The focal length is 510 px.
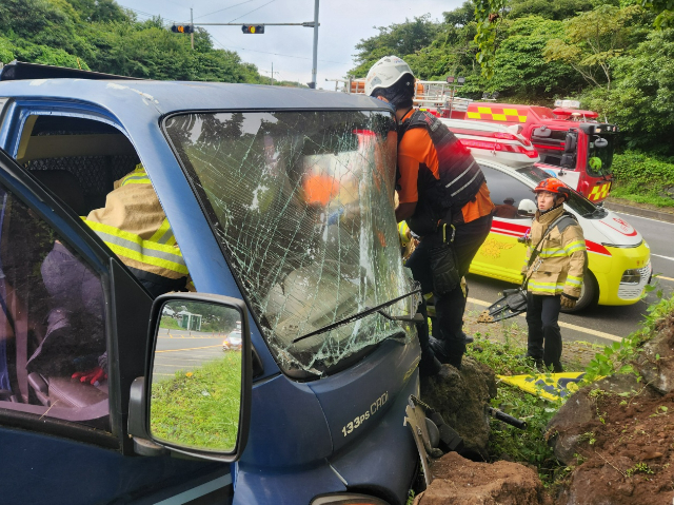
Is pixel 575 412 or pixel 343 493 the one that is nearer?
pixel 343 493

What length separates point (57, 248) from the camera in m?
1.04

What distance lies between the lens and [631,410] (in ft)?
7.50

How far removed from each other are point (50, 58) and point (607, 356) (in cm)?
3193

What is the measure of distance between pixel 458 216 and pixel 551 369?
191 centimetres

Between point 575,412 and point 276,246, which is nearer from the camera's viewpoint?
point 276,246

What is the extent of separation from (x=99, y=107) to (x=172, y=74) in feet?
132

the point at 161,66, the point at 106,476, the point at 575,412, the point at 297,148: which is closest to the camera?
the point at 106,476

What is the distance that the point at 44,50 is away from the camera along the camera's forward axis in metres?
27.8

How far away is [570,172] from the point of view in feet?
29.0

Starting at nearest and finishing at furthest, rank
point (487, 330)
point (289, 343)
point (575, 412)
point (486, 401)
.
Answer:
point (289, 343) → point (575, 412) → point (486, 401) → point (487, 330)

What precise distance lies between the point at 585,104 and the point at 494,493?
21415 mm

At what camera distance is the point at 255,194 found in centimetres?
142

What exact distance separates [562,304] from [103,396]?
4.17 meters

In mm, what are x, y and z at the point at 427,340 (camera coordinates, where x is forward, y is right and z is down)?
(2374, 413, 402)

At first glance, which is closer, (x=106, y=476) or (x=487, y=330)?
(x=106, y=476)

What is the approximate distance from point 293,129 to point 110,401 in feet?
3.10

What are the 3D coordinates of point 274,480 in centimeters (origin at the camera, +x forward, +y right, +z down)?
(117, -14, 52)

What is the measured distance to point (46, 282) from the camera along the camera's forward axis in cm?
105

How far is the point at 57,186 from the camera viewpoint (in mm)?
2282

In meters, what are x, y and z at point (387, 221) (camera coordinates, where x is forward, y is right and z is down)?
(2.01, 0.19, -0.12)

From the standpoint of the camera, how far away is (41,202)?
3.24 ft

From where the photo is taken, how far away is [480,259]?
6.80 meters
